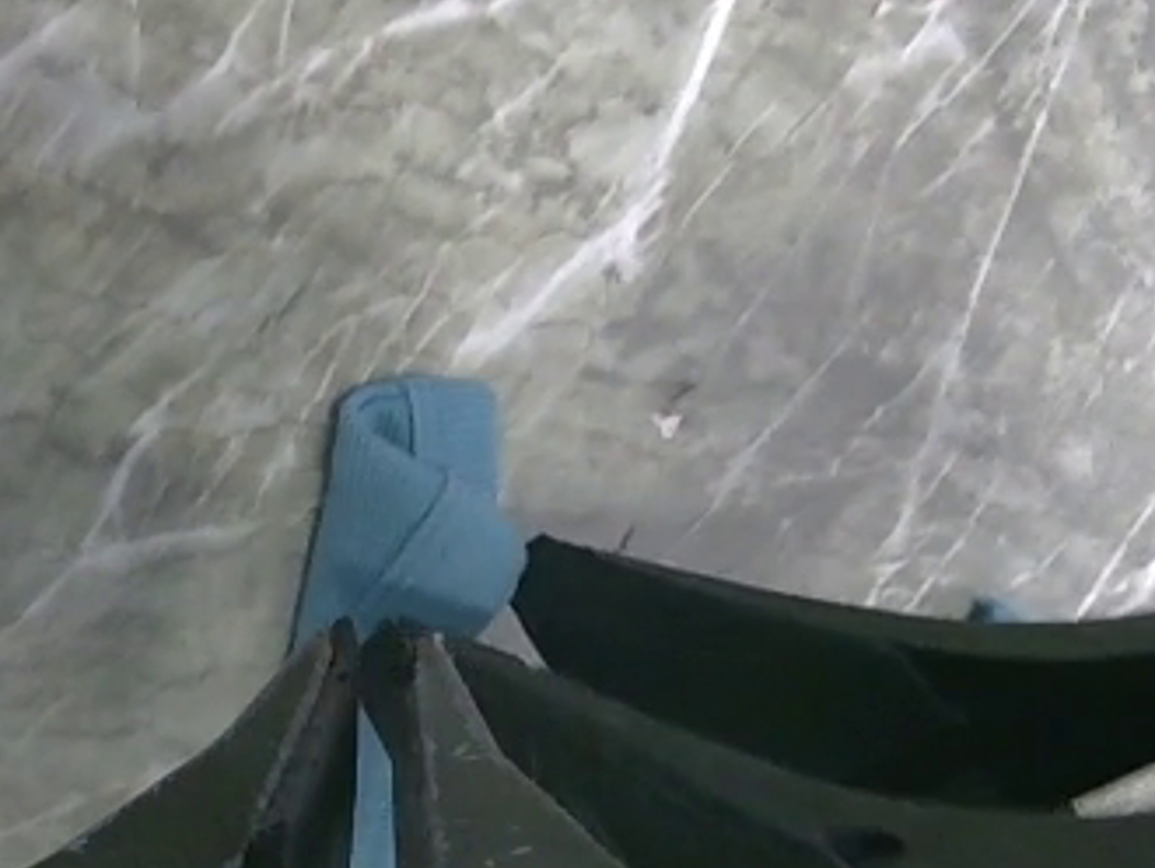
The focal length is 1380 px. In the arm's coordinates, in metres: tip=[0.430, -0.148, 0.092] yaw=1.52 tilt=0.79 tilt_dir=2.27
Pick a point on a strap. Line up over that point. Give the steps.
Strap: pixel (418, 512)
Where the gripper would land: (92, 466)
Error right in the picture ≈ 0.048 m
Error up in the picture ≈ -0.013 m
Picture right, in the arm's axes = (cos(yaw), sin(yaw)) = (cos(1.52), sin(1.52)) = (0.051, 0.999)
Picture up, in the arm's axes = (-sin(yaw), cos(yaw)) = (-0.999, 0.051)
Move = error right × picture right + error up × picture up = 0.048 × (0.051, 0.999) + (-0.013) × (-0.999, 0.051) = (0.015, 0.047) m
Target = tip + move = (0.430, -0.148) + (0.015, 0.047) = (0.445, -0.101) m
Distance to move = √(0.015² + 0.047²) = 0.049 m
Lined up to begin with (within 0.02 m)? 0.049 ≥ 0.02, so no
